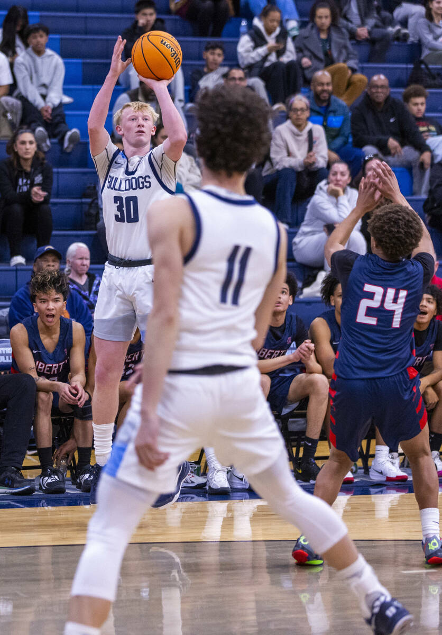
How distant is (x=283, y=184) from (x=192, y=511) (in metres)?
8.16

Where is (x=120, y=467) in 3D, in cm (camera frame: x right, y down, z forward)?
(-30, 44, 485)

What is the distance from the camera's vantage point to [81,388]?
11.2 meters

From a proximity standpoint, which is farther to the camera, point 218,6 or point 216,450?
point 218,6

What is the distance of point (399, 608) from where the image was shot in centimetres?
536

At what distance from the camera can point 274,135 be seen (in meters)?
18.1

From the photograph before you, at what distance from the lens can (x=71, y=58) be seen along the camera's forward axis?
22.4 meters

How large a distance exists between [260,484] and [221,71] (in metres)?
15.3

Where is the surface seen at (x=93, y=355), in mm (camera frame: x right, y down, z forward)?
(-918, 272, 11836)

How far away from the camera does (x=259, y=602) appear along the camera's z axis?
269 inches

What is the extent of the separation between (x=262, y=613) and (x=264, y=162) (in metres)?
12.4

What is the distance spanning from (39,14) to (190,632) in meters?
17.5

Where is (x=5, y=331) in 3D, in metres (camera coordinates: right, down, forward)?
(-1.86, 0.12, 14.25)

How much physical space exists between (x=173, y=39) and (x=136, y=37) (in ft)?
37.6

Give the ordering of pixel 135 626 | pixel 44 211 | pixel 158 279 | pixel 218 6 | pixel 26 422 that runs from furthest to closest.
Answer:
pixel 218 6, pixel 44 211, pixel 26 422, pixel 135 626, pixel 158 279

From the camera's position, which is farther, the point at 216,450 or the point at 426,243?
the point at 426,243

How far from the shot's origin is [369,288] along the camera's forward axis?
749cm

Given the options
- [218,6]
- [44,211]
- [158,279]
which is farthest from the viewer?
[218,6]

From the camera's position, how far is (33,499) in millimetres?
10648

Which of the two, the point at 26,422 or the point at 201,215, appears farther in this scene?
the point at 26,422

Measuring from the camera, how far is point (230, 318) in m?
4.97

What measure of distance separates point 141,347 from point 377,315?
4.88 metres

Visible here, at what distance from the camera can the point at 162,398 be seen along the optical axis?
4.85 metres
